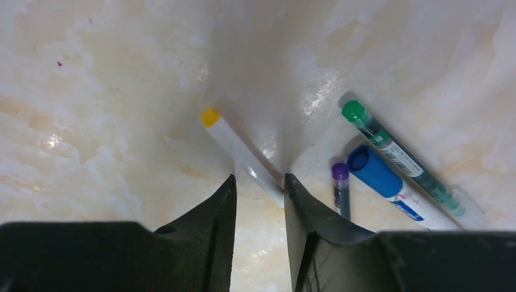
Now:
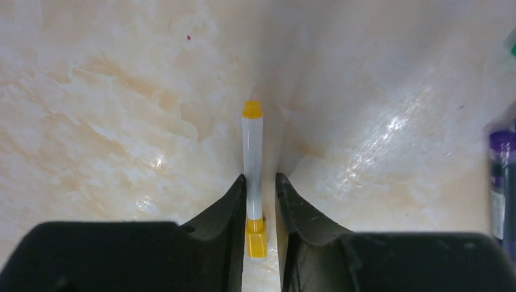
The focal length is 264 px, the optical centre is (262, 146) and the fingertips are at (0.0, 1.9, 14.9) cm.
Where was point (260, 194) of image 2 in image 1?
[150, 210]
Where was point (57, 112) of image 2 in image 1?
out of view
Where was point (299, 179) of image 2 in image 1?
[186, 196]
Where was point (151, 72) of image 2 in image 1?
[14, 92]
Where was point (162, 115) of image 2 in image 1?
[33, 135]
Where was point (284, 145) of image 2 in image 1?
[170, 168]
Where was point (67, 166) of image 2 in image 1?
out of view
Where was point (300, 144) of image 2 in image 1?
[185, 167]
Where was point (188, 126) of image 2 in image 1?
[67, 147]
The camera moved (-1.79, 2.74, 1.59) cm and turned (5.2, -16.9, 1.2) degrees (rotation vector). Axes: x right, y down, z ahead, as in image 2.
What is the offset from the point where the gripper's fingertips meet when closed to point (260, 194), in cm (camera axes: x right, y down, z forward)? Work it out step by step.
In image 1: (150, 210)
Lens distortion: small
Corrected for the turn = (150, 210) rotated by (-5.2, 16.9, -1.2) degrees = (234, 232)
Disparity in y = 232 − 194 = 38 px
Pixels from centre = 232 − 146 = 86 px
Depth = (focal length × move down − pixels from centre × move ahead) ÷ disparity = (264 × 2.74 − 86 × 1.59) ÷ 38 = (723.36 − 136.74) ÷ 38 = 586.62 ÷ 38 = 15.4 cm
Right of the camera = (x − centre x) × depth ÷ focal length = (260 − 262) × 15.4 ÷ 264 = -0.1 cm
Down from the camera = (y − centre y) × depth ÷ focal length = (194 − 146) × 15.4 ÷ 264 = 2.8 cm
From the fingertips = (right, down, depth) − fingertips = (-0.1, 2.8, 15.4) − (0.0, 1.9, 14.9) = (-0.1, 0.9, 0.5) cm
If I closed now, would that point be between the fingertips? yes
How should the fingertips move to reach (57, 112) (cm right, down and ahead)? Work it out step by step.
In image 1: out of view, so can't triangulate
Estimated depth ≈ 16.4 cm
Right of the camera ≈ -12.9 cm
Down from the camera ≈ -2.1 cm
From the fingertips = (right, down, depth) − fingertips = (-12.9, -2.1, 16.4) − (0.0, 1.9, 14.9) = (-12.9, -4.0, 1.5) cm
If I closed now, would that point be between the fingertips? no
